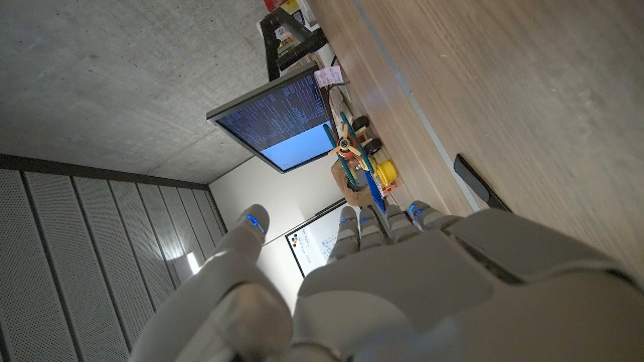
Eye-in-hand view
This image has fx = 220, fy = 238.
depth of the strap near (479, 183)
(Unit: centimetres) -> Depth: 25.4 cm.
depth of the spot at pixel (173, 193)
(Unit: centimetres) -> Depth: 198.9 cm.
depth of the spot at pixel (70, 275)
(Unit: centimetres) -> Depth: 110.1 cm.
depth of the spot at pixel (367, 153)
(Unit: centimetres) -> Depth: 81.0 cm.
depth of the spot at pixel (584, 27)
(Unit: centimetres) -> Depth: 11.2 cm.
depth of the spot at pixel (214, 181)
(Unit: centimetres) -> Depth: 251.0 cm.
